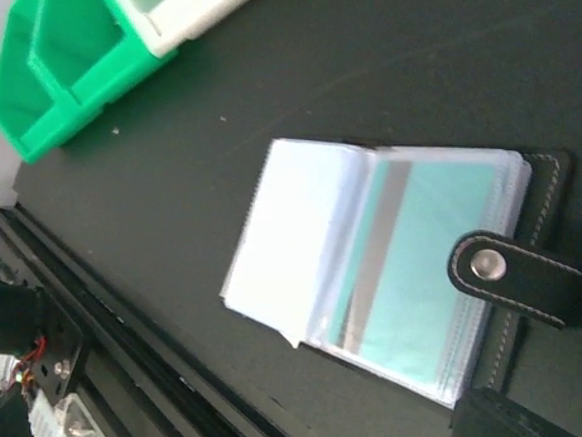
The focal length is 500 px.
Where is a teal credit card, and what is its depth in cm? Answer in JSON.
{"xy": [422, 273], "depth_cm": 19.4}
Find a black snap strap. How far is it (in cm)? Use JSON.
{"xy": [516, 274], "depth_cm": 15.4}
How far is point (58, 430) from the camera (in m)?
0.39
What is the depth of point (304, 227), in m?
0.24
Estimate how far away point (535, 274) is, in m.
0.15
